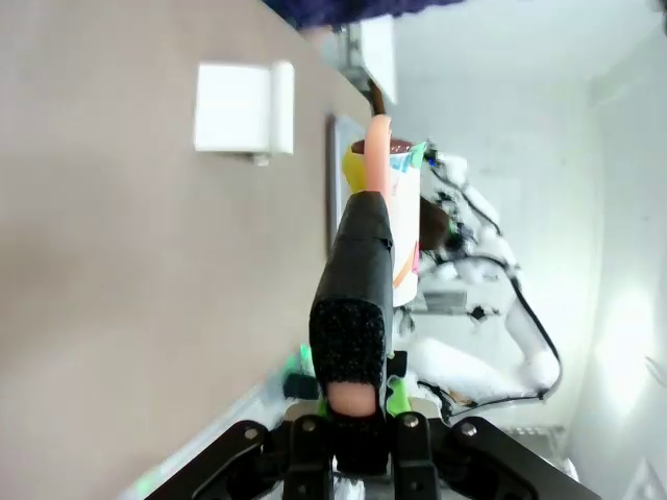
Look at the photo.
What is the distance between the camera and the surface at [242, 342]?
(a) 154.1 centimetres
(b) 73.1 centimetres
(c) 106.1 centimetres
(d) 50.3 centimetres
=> d
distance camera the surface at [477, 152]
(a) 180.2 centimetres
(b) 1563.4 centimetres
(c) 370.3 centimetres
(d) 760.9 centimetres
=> c
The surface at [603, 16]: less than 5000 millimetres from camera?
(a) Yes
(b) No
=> a
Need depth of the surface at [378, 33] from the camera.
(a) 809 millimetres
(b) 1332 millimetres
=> b
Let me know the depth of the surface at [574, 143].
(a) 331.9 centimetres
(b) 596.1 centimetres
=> a
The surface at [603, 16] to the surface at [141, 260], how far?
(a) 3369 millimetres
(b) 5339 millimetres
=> a
